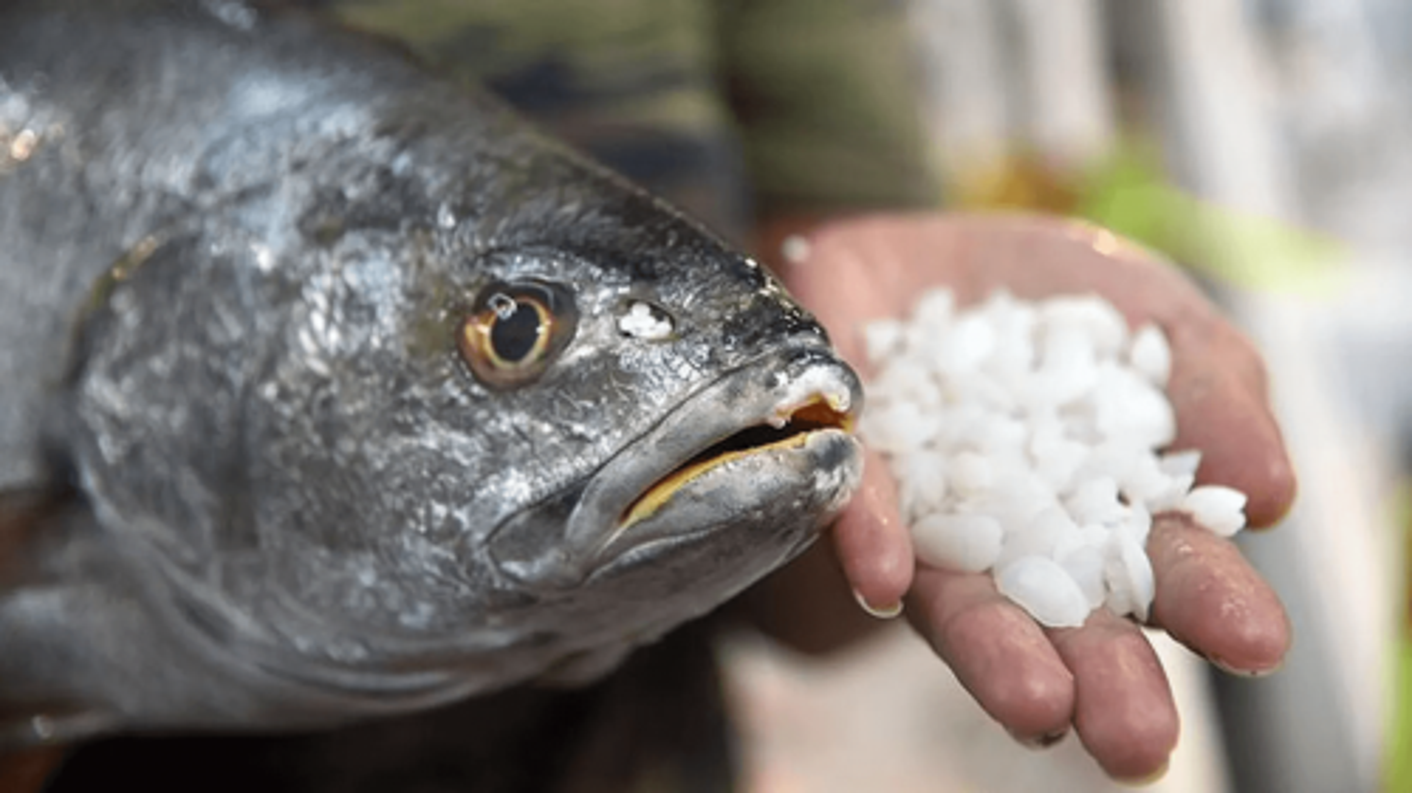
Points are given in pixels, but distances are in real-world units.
far object point column 77, row 187 vs point column 636, row 277: Point column 77, row 187
range to the pile of white pellet: 405 mm
lens-to-point column 213, row 571 distance: 418 mm
camera depth of point column 63, row 119: 440 mm
